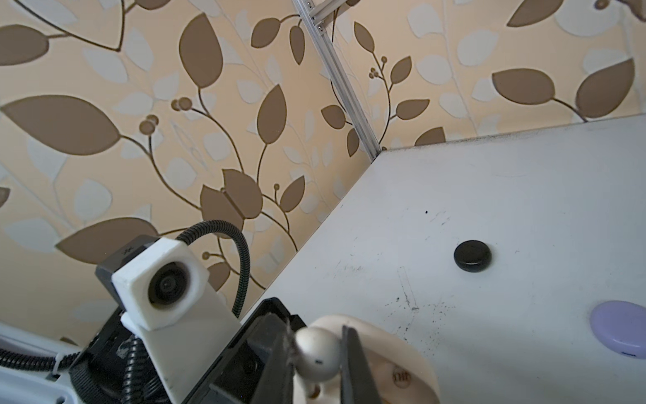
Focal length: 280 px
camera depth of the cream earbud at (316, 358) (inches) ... 3
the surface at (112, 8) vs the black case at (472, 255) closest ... black case at (472, 255)
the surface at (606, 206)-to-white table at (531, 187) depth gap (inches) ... 4
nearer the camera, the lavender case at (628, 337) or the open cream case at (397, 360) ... open cream case
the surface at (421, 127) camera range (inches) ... 31
